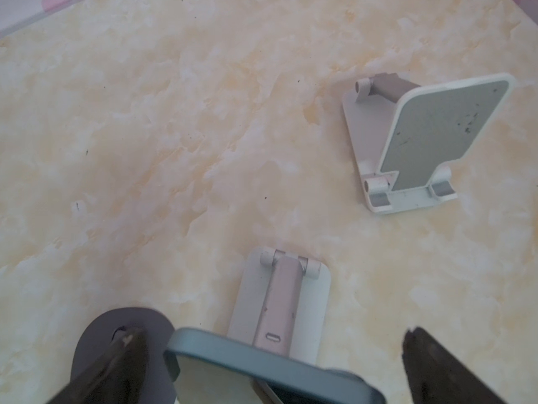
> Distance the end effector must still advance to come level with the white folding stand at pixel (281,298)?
65 mm
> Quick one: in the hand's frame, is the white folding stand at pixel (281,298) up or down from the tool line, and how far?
down 50 mm
